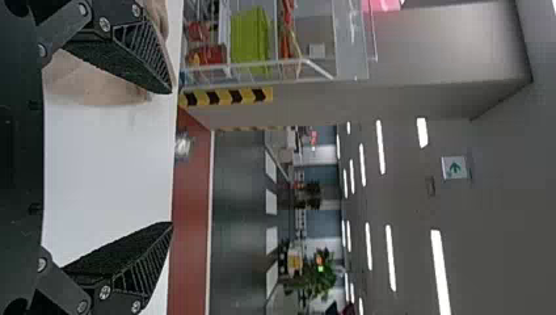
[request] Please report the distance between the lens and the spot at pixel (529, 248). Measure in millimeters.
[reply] approx. 2146 mm
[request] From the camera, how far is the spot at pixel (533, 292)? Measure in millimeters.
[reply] approx. 2122 mm
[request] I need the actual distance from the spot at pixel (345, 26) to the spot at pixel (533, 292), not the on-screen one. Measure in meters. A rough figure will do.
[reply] approx. 2.38 m
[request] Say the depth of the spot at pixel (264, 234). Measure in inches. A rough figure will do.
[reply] approx. 242 in
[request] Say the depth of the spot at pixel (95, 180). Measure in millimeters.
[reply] approx. 362 mm
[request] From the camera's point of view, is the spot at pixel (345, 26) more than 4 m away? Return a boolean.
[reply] false
